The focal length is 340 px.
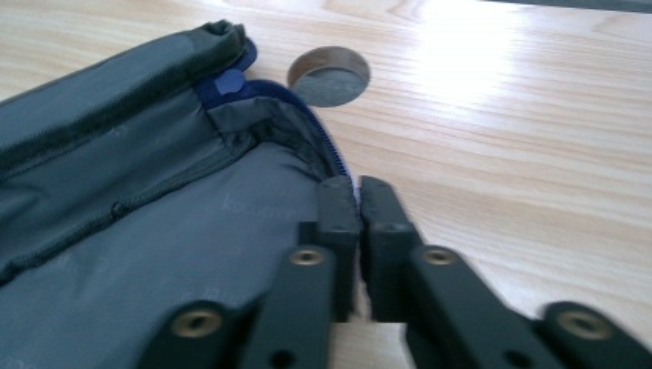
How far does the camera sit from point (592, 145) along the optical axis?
0.163m

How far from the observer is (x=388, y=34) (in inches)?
8.41

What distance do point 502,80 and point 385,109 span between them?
0.068m

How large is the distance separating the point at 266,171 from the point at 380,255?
110mm

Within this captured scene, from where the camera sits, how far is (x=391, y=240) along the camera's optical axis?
0.254 feet

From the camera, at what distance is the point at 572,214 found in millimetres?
148

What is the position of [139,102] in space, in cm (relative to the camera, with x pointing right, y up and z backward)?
(-9.3, 4.1, -16.7)

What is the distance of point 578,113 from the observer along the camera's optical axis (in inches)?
6.78

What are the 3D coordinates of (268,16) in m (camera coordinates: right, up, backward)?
(-0.040, 0.118, -0.235)

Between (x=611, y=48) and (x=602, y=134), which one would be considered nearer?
(x=602, y=134)

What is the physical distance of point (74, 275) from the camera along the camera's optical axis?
162 millimetres

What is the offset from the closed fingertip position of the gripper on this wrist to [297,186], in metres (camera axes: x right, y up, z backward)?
(-0.023, 0.005, -0.056)

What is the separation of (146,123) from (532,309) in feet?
0.641

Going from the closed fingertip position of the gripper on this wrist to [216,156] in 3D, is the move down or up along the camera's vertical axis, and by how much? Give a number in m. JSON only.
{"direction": "up", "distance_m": 0.022}

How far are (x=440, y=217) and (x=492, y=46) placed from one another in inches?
4.68

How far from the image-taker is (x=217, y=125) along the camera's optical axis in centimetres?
18.3

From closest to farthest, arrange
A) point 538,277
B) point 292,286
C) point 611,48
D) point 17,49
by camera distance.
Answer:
point 292,286, point 538,277, point 611,48, point 17,49

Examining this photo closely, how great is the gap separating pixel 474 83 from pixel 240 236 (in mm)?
151

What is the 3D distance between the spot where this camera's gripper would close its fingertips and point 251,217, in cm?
6.8

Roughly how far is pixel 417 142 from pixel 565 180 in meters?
0.070

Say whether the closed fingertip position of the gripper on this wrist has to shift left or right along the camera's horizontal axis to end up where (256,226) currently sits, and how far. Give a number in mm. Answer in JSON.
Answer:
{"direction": "left", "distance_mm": 42}

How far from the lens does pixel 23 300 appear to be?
156mm

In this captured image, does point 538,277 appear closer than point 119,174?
Yes

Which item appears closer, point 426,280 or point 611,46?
point 426,280

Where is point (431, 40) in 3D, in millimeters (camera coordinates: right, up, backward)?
(66, 89, -207)

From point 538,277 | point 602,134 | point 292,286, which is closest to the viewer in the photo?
point 292,286

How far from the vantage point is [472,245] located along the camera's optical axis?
0.145 meters
